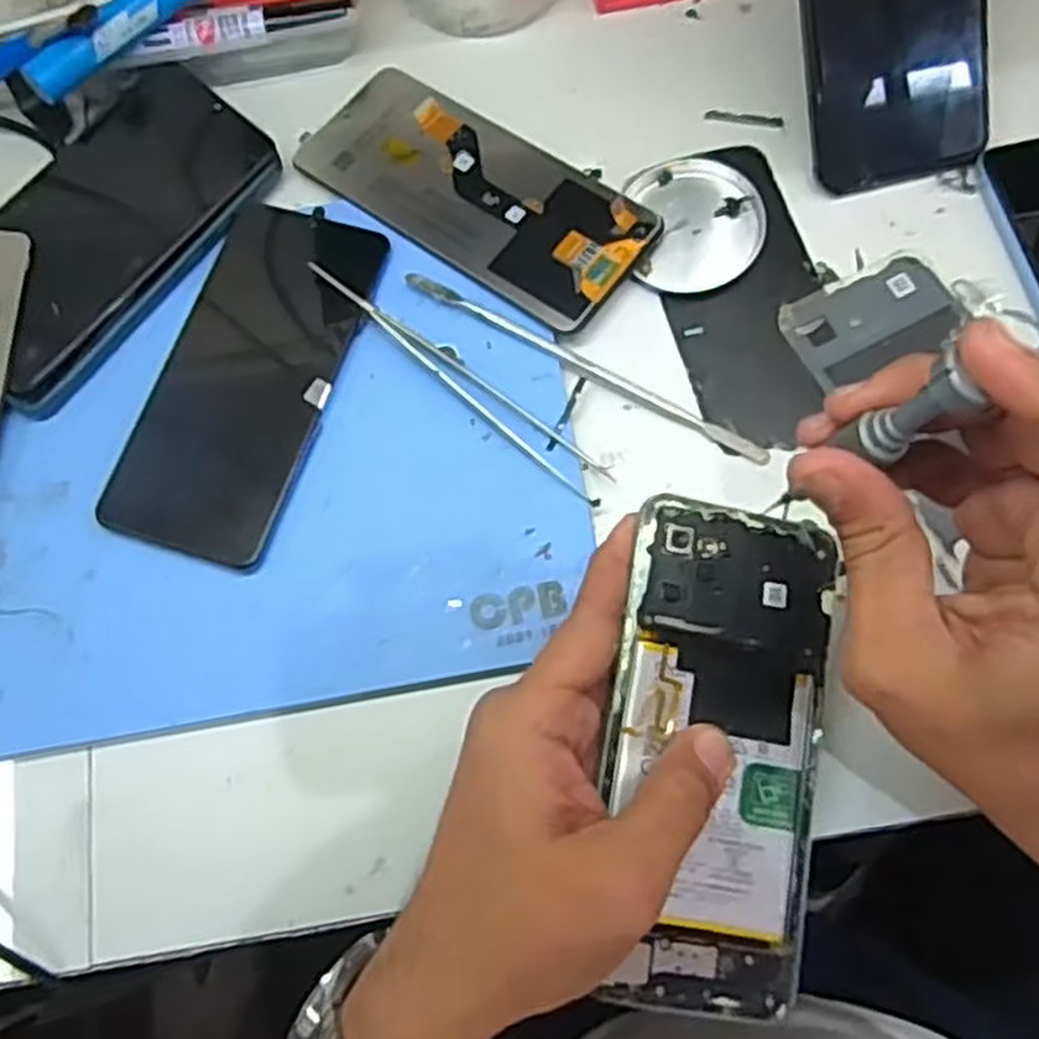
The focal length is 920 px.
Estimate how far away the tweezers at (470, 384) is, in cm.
37.9
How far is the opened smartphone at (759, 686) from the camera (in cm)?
31.2
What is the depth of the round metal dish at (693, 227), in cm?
40.8
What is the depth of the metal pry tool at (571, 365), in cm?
38.5
